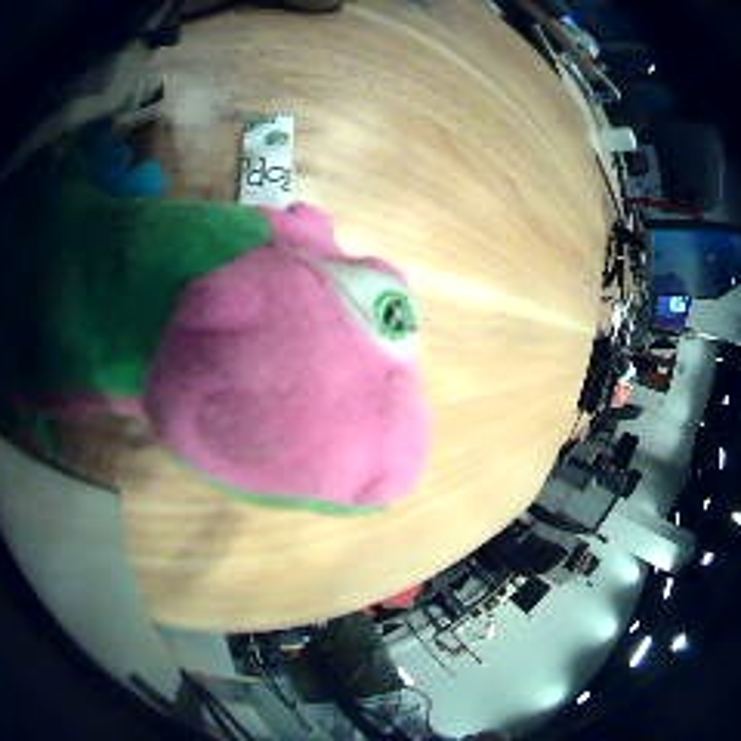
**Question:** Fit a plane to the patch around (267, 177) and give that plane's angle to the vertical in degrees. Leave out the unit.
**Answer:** 88

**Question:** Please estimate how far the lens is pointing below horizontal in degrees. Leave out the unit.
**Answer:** 57

